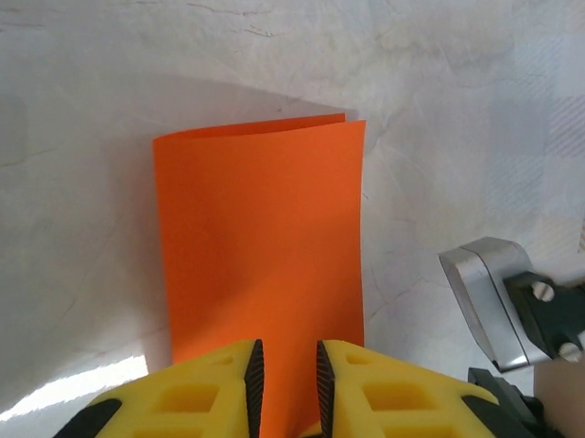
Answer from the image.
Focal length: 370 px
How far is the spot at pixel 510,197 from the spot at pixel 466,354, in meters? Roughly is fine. 0.13 m
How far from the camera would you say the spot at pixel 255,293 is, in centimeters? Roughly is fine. 13 cm
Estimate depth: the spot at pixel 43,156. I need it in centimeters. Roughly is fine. 8 cm
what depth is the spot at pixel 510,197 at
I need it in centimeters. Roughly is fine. 29 cm
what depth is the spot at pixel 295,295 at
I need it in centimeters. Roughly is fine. 14 cm
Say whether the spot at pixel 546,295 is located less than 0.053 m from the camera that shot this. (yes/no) no
